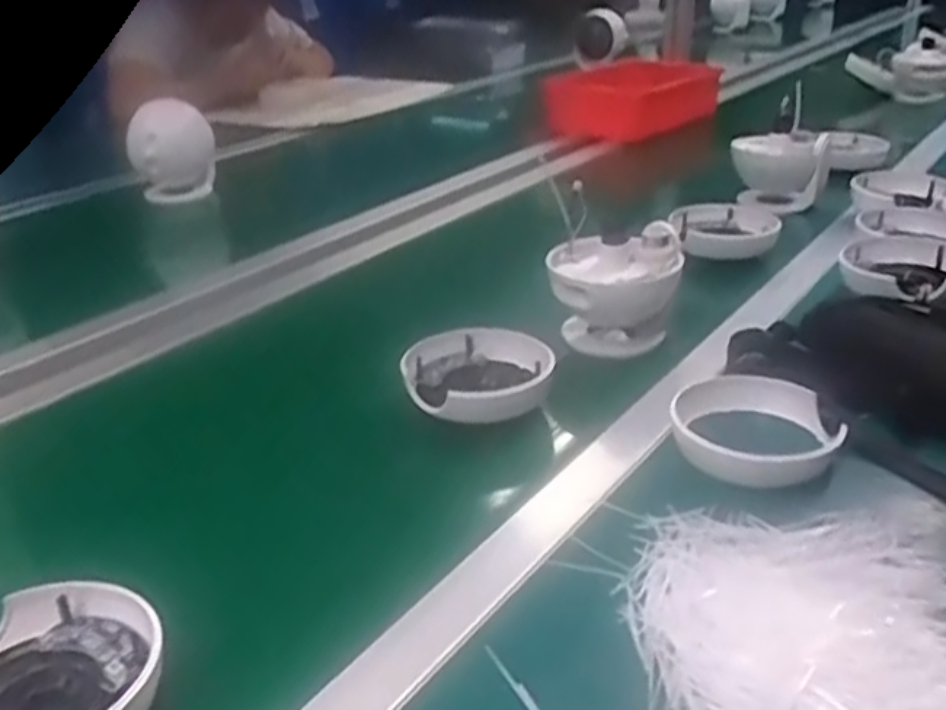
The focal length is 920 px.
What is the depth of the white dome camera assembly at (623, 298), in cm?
83.5
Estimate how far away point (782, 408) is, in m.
0.658
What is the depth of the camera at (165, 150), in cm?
128.7
